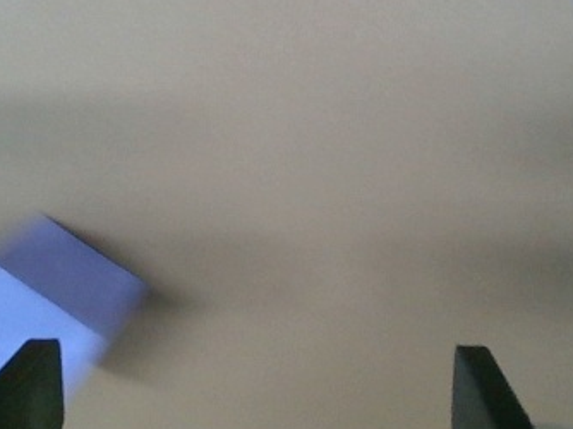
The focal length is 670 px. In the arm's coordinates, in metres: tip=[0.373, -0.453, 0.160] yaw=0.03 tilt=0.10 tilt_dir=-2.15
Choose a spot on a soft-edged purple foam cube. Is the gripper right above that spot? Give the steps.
Soft-edged purple foam cube: pixel (42, 283)
Going straight down, the gripper lands at: (298, 197)
Error right in the picture ≈ -0.110 m
Error up in the picture ≈ -0.025 m
Picture right, in the arm's axes = (cos(yaw), sin(yaw)) = (cos(0.03), sin(0.03)) = (1.000, 0.030)
Picture up, in the arm's axes = (-sin(yaw), cos(yaw)) = (-0.030, 1.000)
Move = error right × picture right + error up × picture up = -0.110 × (1.000, 0.030) + (-0.025) × (-0.030, 1.000) = (-0.109, -0.028) m
Target = tip + move = (0.373, -0.453) + (-0.109, -0.028) = (0.264, -0.481) m
Length of the move = √((-0.109)² + (-0.028)²) = 0.113 m
Lined up (within 0.02 m)? 0.113 ≥ 0.02, so no
